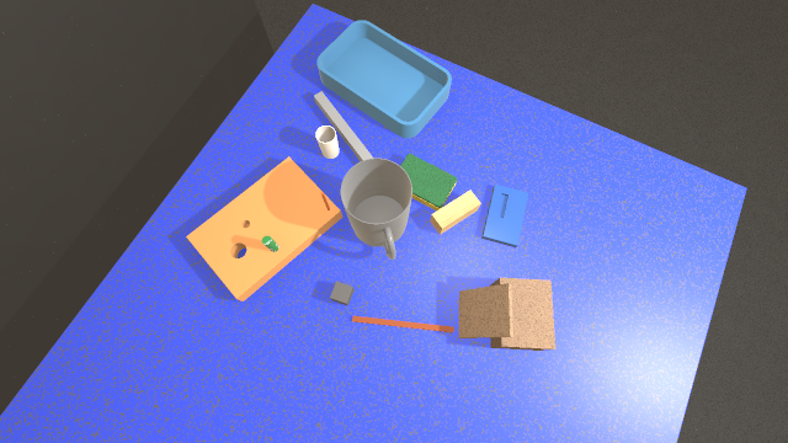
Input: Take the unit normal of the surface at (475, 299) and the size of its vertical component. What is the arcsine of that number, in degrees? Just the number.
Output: 32
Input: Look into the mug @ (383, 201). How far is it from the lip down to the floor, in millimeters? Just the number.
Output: 121
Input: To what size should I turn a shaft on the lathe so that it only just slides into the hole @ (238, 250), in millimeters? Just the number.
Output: 24
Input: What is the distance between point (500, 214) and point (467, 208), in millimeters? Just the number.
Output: 62
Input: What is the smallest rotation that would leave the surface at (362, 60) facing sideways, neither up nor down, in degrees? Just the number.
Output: 90
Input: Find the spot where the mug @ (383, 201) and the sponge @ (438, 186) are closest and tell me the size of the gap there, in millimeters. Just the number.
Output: 15
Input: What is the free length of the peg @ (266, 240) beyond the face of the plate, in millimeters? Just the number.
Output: 40
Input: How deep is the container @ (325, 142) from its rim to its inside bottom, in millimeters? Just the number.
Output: 50
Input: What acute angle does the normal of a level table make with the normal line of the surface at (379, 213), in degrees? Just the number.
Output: 0
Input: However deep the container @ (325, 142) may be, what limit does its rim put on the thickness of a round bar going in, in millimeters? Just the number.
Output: 29
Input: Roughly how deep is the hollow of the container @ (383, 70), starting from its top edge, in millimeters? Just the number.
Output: 36
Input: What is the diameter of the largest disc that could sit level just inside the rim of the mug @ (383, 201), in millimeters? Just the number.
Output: 92
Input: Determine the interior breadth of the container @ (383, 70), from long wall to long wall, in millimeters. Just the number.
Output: 119
